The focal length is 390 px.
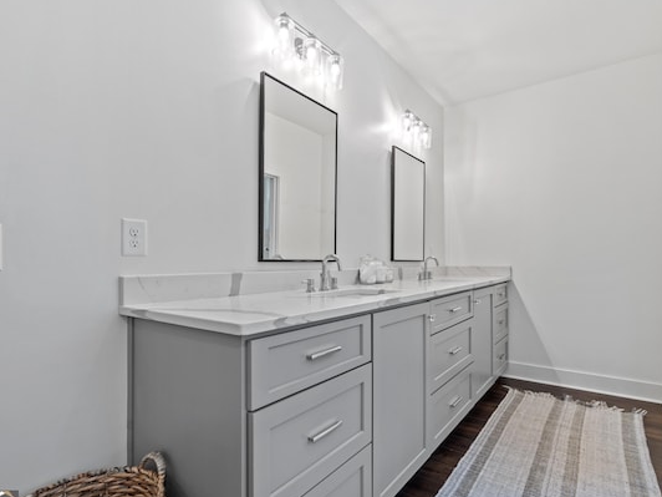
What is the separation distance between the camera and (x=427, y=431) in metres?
1.73

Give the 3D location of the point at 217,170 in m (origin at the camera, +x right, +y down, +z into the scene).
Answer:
(-0.42, -0.29, 1.47)

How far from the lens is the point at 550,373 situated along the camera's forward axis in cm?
297

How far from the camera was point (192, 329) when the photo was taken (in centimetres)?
103

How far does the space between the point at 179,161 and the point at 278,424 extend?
0.91 m

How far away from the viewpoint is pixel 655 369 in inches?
103

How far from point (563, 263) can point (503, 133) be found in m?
1.13

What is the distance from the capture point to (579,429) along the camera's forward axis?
2166 millimetres

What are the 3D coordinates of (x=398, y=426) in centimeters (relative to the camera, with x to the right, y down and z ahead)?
(26, 68, 151)

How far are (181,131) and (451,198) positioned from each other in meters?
2.59

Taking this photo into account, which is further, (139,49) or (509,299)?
(509,299)

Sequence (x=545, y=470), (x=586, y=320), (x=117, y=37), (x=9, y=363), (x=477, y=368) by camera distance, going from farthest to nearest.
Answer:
(x=586, y=320)
(x=477, y=368)
(x=545, y=470)
(x=117, y=37)
(x=9, y=363)

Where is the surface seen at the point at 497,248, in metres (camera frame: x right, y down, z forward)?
(1.36, 0.00, 3.19)

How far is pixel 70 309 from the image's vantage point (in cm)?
109

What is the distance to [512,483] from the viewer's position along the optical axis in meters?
1.65

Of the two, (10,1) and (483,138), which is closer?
(10,1)

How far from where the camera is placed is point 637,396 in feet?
8.68

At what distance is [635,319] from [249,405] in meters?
2.88

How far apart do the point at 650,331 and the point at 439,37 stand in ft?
7.84

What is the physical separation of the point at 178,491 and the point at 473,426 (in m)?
1.72

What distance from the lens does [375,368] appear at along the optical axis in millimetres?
1362

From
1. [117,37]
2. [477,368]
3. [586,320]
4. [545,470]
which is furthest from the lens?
[586,320]

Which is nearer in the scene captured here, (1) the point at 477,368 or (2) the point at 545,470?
(2) the point at 545,470
